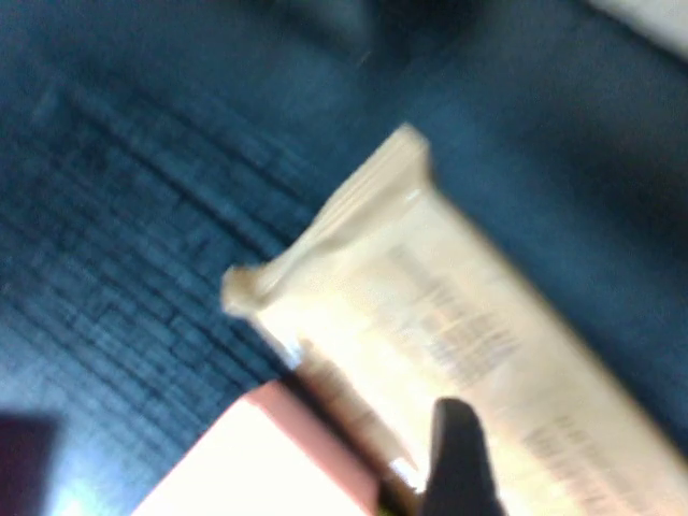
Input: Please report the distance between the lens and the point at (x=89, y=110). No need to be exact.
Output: The point at (x=89, y=110) sits about 19 centimetres away.
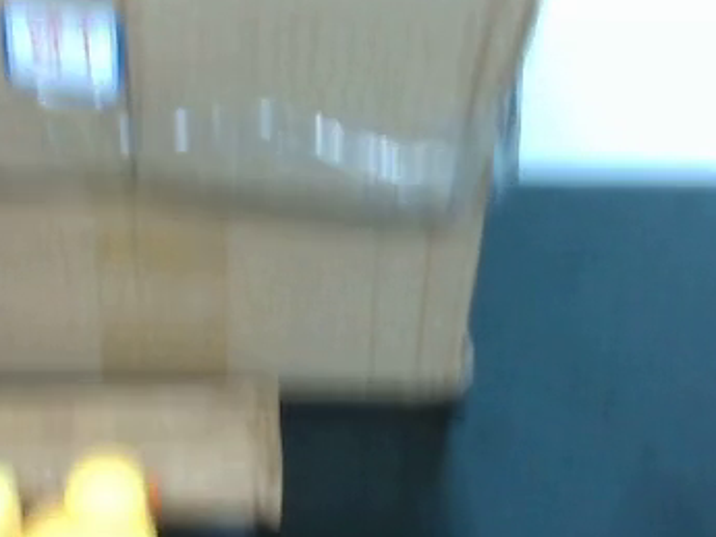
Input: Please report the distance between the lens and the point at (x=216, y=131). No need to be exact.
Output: The point at (x=216, y=131) sits about 45 centimetres away.
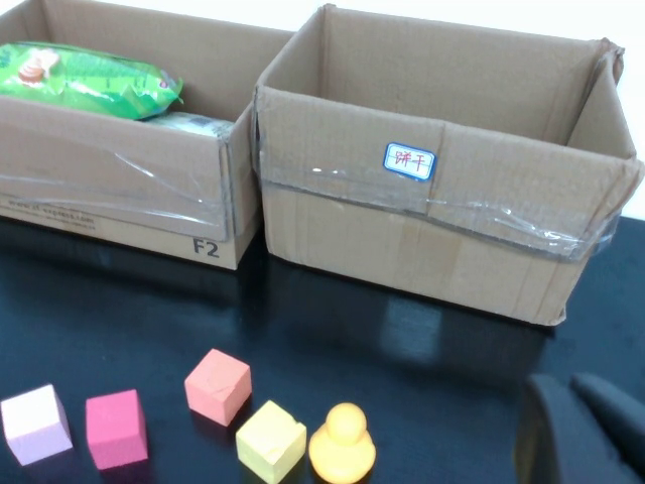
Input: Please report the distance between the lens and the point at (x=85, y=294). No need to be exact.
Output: The point at (x=85, y=294) sits about 56 centimetres away.
